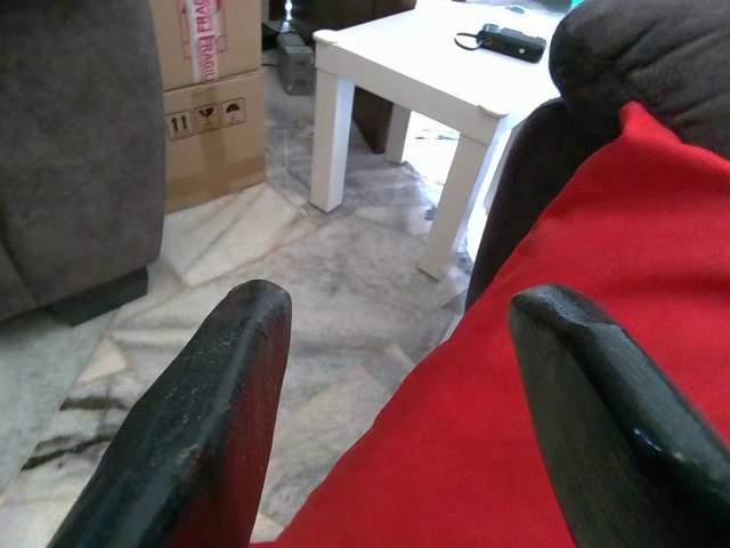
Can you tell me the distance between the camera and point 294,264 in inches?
34.29

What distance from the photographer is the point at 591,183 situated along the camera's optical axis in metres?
0.293

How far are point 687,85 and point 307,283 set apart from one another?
0.661 metres

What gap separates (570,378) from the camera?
0.074 metres

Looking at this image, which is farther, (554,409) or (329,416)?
(329,416)

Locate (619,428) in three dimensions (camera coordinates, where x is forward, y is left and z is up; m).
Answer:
(0.061, -0.033, -0.021)

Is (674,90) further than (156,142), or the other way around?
(156,142)

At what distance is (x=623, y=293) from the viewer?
0.261 m

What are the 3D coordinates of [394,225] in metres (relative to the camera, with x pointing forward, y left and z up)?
(0.982, -0.053, 0.103)

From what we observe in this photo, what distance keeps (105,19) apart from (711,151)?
539 millimetres

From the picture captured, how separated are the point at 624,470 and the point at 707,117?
11.16 inches

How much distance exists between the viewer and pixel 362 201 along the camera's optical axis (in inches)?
40.15

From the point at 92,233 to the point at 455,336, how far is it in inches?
20.09

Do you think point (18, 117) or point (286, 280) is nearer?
point (18, 117)

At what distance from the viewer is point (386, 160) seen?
114.9 cm

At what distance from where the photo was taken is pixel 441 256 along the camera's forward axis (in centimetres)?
85.8

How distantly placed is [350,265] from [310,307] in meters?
0.128

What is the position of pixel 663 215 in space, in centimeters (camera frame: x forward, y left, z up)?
(25.6, -16.4, 3.3)

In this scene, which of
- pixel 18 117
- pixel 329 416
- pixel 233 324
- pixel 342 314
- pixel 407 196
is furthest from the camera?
pixel 407 196

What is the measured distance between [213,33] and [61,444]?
2.167 feet

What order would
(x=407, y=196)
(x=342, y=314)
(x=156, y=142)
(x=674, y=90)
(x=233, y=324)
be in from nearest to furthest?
(x=233, y=324) → (x=674, y=90) → (x=156, y=142) → (x=342, y=314) → (x=407, y=196)

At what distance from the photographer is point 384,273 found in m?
0.886

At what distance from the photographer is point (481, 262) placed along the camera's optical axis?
0.508 metres
